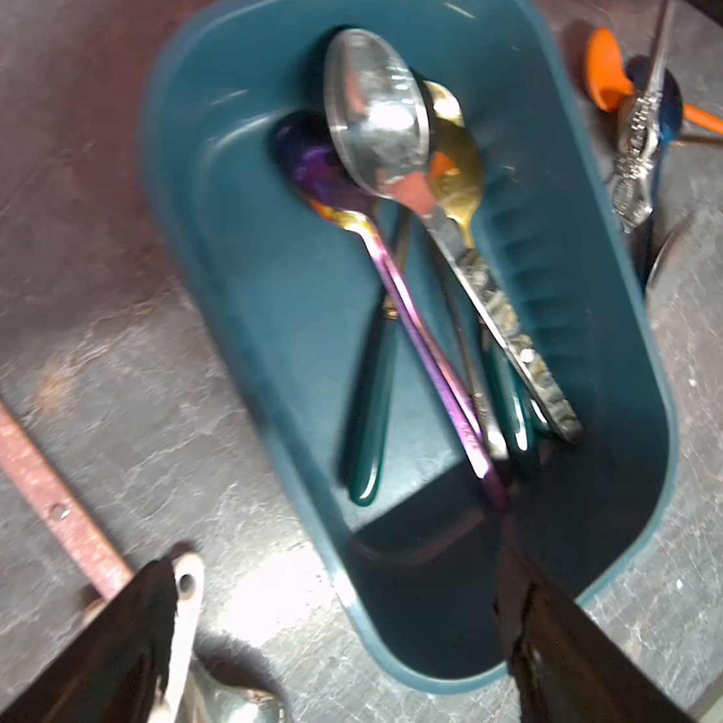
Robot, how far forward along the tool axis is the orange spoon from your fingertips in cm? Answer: 22.2 centimeters.
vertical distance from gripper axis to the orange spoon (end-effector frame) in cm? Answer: Up 9.1 centimeters.
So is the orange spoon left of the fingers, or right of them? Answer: Right.
